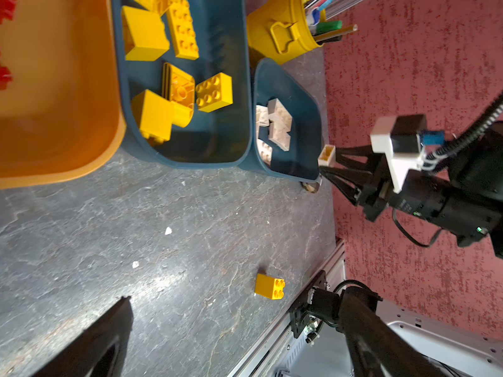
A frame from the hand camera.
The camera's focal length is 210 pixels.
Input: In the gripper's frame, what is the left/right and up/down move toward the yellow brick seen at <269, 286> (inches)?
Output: To line the gripper up with the yellow brick seen at <269, 286> in its own frame, it should move 2.4 in to the right and 8.8 in down.
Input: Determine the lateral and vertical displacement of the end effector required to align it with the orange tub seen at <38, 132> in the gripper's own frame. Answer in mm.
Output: The alignment correction needed for the orange tub seen at <38, 132> in the end effector's frame is 159 mm to the left and 47 mm up.
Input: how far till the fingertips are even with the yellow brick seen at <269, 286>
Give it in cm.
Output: Approx. 19.7 cm.
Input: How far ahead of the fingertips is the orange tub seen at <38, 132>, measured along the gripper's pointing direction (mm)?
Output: The orange tub seen at <38, 132> is 113 mm ahead.
